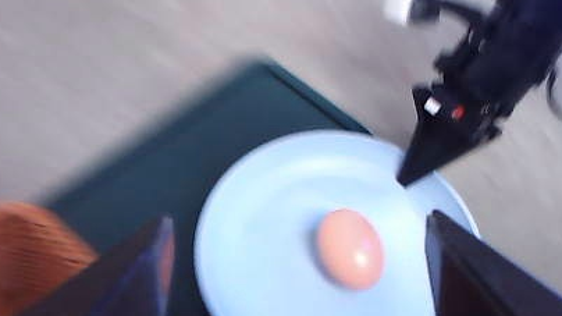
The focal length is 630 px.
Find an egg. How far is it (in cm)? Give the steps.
Location: (348, 241)
Opposite edges: (349, 209), (349, 287)
Apparent span = 287 - 209 = 78 px
Real span ≈ 5.8 cm
Depth = focal length · real span / apparent span = 630 · 5.8 / 78 = 46.8 cm
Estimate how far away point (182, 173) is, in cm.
53.6
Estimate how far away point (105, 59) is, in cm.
62.7
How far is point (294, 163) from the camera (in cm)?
53.1
